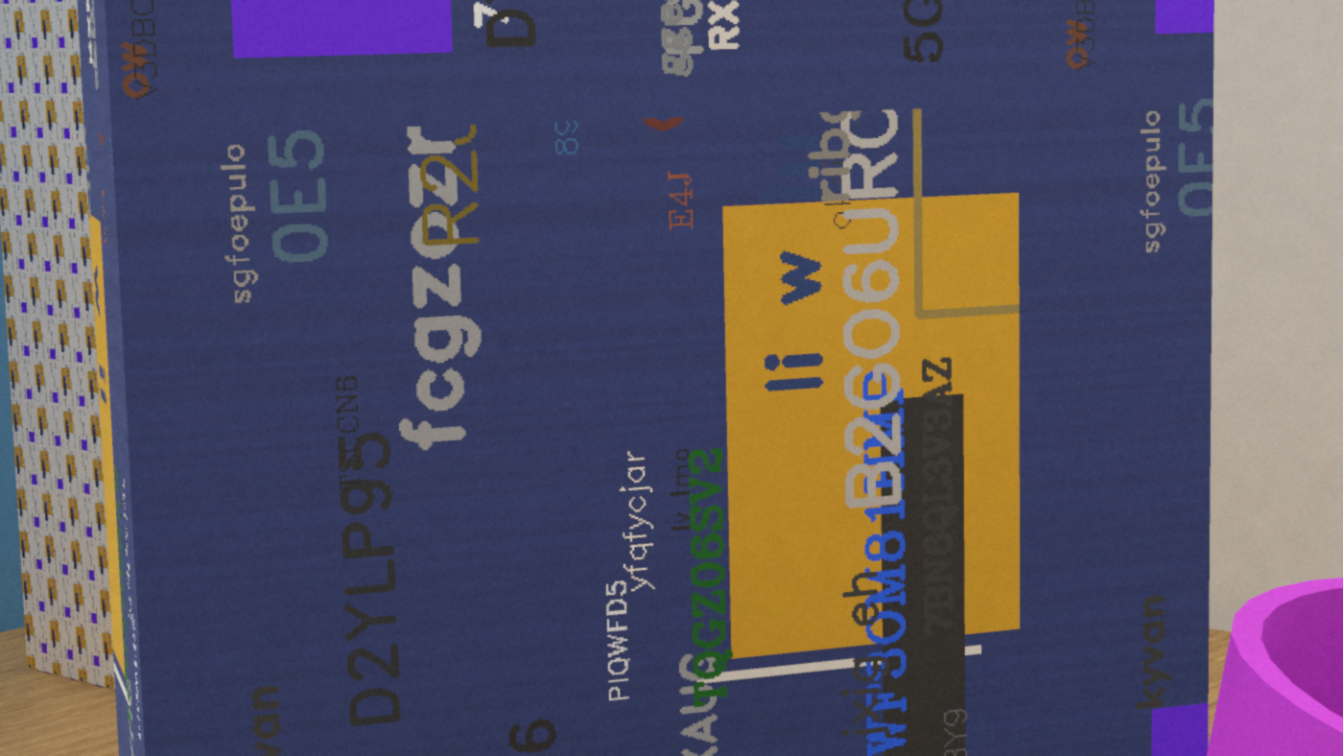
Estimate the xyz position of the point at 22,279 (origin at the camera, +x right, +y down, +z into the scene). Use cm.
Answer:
(-90.0, -13.6, 349.3)

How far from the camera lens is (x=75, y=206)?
3.393m

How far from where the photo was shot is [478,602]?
0.471 m

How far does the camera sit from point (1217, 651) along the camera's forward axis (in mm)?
3552

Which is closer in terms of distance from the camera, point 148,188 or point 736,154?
point 148,188

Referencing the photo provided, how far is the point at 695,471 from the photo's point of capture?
0.481m

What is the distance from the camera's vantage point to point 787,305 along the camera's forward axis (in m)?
0.483

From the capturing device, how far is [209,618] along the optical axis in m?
0.456

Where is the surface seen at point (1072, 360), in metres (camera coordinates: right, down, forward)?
(0.080, -0.004, 0.503)

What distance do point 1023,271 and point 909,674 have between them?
0.083 m

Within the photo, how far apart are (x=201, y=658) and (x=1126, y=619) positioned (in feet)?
0.615

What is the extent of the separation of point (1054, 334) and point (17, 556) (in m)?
3.521

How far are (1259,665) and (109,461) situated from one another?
29.2cm

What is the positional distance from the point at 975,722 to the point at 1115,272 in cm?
9.5

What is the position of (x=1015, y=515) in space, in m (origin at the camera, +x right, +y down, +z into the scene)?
(0.069, 0.028, 0.503)

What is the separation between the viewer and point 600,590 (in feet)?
1.570

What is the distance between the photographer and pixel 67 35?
11.015ft

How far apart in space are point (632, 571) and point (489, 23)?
0.107 metres

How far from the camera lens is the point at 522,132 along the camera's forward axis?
462mm
